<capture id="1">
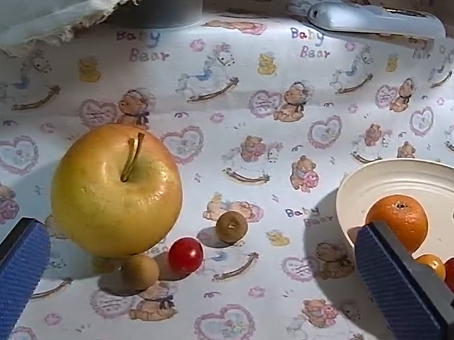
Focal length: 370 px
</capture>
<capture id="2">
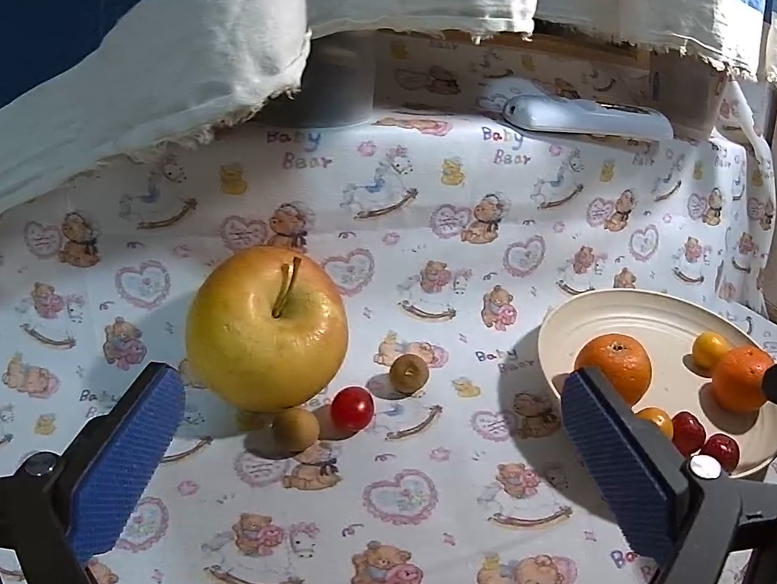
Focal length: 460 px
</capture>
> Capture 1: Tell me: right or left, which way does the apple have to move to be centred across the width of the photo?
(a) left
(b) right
(b) right
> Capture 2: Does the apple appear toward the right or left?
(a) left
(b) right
(a) left
